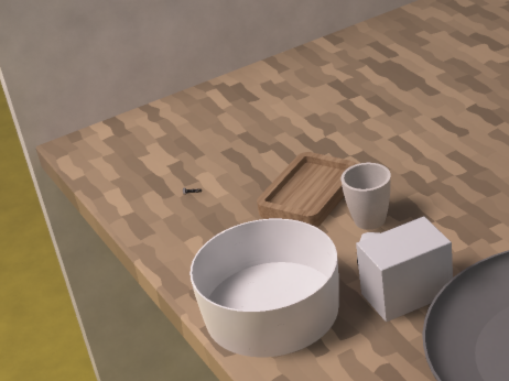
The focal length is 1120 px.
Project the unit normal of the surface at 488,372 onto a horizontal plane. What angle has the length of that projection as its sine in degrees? 0
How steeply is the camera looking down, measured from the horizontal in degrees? 34
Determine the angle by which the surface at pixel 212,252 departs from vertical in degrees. 2
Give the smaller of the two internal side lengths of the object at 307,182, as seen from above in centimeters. 5.3
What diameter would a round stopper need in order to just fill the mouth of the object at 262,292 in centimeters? 12.5
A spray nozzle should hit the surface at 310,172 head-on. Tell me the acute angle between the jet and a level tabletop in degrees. 90
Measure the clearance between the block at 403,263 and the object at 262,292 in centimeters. 1.8
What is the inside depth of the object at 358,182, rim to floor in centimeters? 4.9
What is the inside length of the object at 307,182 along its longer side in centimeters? 8.6
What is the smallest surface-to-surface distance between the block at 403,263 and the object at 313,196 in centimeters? 11.3
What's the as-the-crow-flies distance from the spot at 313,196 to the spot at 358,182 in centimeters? 5.7
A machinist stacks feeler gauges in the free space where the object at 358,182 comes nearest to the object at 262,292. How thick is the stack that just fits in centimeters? 6.7
